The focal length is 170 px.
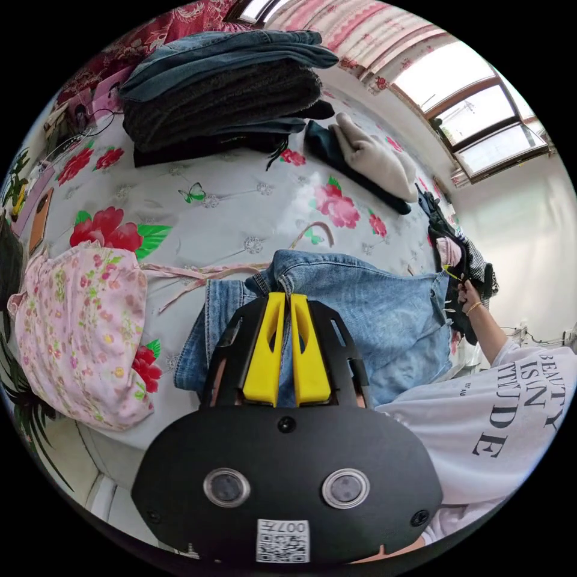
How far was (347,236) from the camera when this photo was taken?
375mm

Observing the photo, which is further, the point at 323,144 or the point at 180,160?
the point at 323,144

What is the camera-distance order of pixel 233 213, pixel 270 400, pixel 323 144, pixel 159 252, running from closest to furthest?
1. pixel 270 400
2. pixel 159 252
3. pixel 233 213
4. pixel 323 144

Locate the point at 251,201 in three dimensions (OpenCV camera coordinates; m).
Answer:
(-0.075, -0.173, 0.287)

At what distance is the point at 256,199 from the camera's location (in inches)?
11.50

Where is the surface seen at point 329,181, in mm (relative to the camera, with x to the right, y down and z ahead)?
(101, -299, 389)

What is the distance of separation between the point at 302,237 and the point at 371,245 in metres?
0.212

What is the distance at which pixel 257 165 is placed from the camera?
305 millimetres

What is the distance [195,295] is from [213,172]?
0.800ft

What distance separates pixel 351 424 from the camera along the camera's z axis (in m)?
0.045

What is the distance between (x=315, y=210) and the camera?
0.348 metres

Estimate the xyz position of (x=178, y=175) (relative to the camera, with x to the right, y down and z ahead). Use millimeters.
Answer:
(-214, -223, 231)

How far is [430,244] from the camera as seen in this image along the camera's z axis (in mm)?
631

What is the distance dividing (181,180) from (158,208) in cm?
7.3

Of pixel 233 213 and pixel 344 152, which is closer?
pixel 233 213

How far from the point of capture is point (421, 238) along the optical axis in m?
0.587

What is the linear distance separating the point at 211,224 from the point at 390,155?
54.3 cm

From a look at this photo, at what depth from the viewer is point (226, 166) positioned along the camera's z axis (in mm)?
275

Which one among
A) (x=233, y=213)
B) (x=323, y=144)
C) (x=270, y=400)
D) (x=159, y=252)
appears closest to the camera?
(x=270, y=400)

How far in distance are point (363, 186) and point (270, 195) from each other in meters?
0.339

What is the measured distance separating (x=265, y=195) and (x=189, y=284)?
0.222 metres

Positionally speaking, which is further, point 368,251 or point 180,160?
point 368,251

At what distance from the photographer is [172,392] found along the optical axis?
0.183 meters
